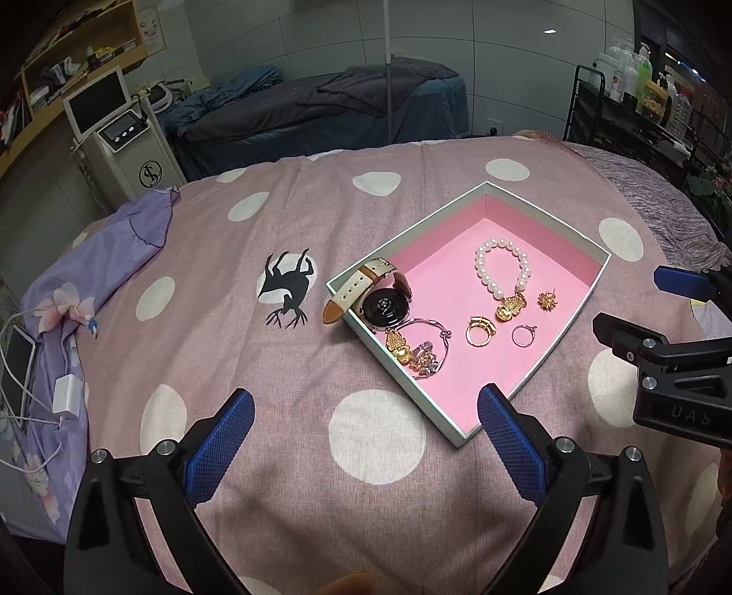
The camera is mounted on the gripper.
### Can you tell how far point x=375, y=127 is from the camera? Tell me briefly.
Somewhere near 74.1 centimetres.

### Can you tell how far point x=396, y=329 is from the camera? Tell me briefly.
Somewhere near 23.0 centimetres.

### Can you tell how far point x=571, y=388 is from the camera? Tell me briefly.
Somewhere near 16.6 centimetres.

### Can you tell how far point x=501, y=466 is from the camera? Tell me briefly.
Somewhere near 15.0 centimetres.

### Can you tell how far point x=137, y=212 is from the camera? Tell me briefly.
Somewhere near 38.7 centimetres.

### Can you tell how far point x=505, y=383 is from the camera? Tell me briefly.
Somewhere near 18.7 centimetres.

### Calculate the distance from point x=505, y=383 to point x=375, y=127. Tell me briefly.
83.2 centimetres

